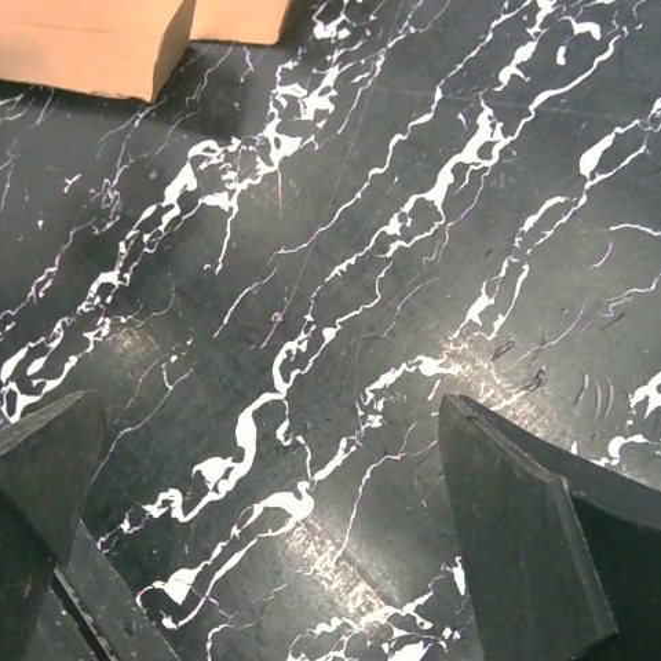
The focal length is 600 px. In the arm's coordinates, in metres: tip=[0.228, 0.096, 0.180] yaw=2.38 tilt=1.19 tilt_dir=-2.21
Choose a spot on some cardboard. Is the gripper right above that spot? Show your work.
Cardboard: at (95, 47)
Spot straight below the gripper: (370, 465)
Offset right in the picture ≈ -0.182 m
Offset up in the picture ≈ 0.298 m
Picture right, in the arm's axes = (cos(yaw), sin(yaw)) = (cos(2.38), sin(2.38)) = (-0.724, 0.690)
Picture up, in the arm's axes = (-sin(yaw), cos(yaw)) = (-0.690, -0.724)
Move = offset right × picture right + offset up × picture up = -0.182 × (-0.724, 0.690) + 0.298 × (-0.690, -0.724) = (-0.074, -0.341) m
New position = tip + move = (0.228, 0.096) + (-0.074, -0.341) = (0.154, -0.245) m
Distance to move = √((-0.074)² + (-0.341)²) = 0.349 m
Lined up (within 0.02 m)? 0.349 ≥ 0.02, so no
